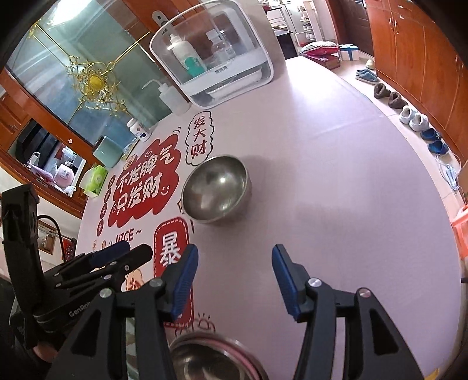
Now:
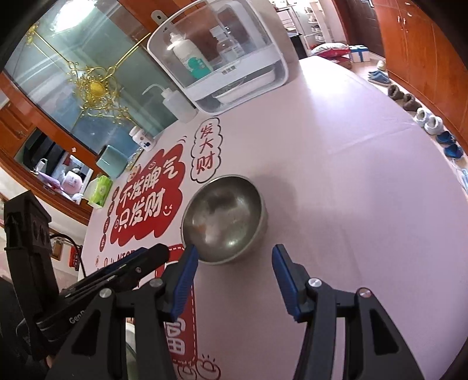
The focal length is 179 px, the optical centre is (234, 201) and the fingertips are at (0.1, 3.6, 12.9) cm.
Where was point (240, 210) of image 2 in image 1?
[229, 183]
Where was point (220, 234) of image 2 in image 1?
[213, 201]
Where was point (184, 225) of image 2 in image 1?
[182, 197]
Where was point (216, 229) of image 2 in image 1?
[210, 198]
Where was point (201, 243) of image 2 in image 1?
[197, 209]
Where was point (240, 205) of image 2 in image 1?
[230, 178]
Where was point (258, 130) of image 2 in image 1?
[245, 122]
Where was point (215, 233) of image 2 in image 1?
[209, 201]
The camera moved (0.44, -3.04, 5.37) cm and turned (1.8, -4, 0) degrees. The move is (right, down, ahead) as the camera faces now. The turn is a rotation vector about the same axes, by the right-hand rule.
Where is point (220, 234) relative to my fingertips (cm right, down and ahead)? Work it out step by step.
Same point in image 1: (213, 201)
Lens distortion: small
With the camera's turn undone = (213, 201) rotated by (-1.8, 4, 0) degrees = (226, 207)
Disparity in y = 207 − 234 = -27 px
Pixels from centre = 207 − 201 = 6 px
Depth = (focal length × move down − pixels from centre × move ahead) ÷ disparity = (179 × (-3.04) − 6 × 5.37) ÷ (-27) = (-544.16 − 32.22) ÷ (-27) = -576.38 ÷ (-27) = 21.3 cm
Right of the camera ≈ -1.8 cm
Down from the camera ≈ 4.0 cm
Offset = (right, down, depth) − fingertips = (-1.8, 4.0, 21.3) − (0.1, 3.6, 12.9) = (-1.9, 0.4, 8.4) cm
Would the fingertips close on that exact spot? no
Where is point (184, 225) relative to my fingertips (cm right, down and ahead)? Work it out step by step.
Same point in image 1: (182, 197)
Lens distortion: too large to triangulate
Depth by eye ≈ 22.1 cm
Right of the camera ≈ -6.4 cm
Down from the camera ≈ 3.1 cm
Offset = (right, down, depth) − fingertips = (-6.4, 3.1, 22.1) − (0.1, 3.6, 12.9) = (-6.5, -0.5, 9.2) cm
Would the fingertips close on that exact spot? no
